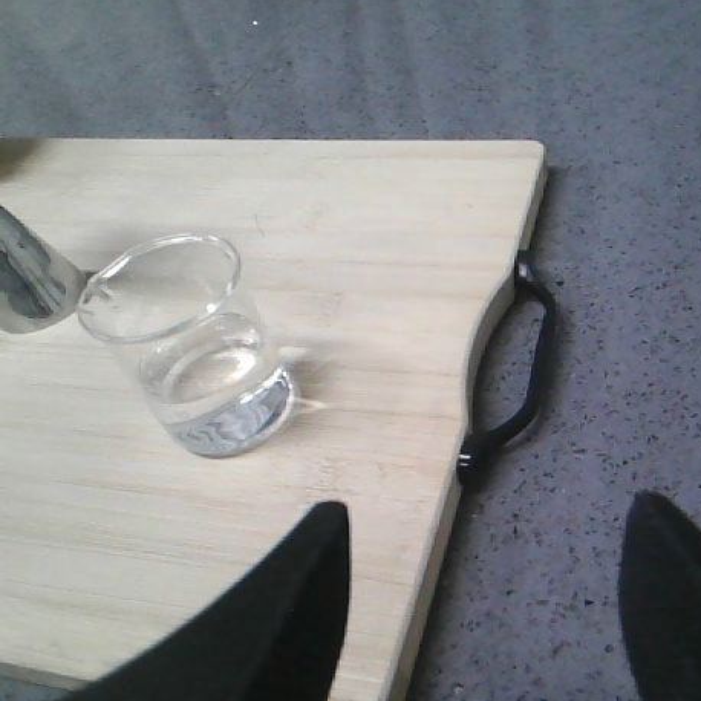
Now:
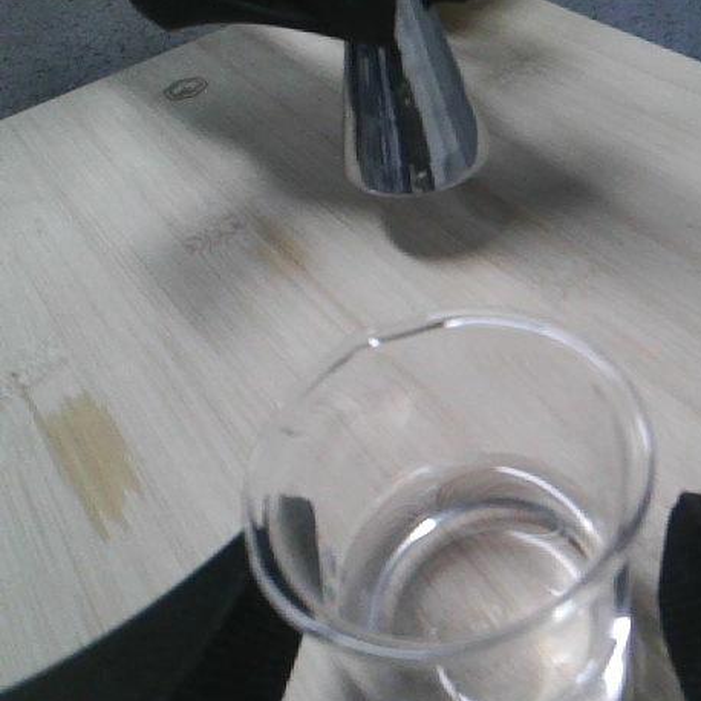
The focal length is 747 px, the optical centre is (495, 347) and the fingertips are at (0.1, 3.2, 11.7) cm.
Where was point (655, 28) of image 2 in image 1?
[157, 131]
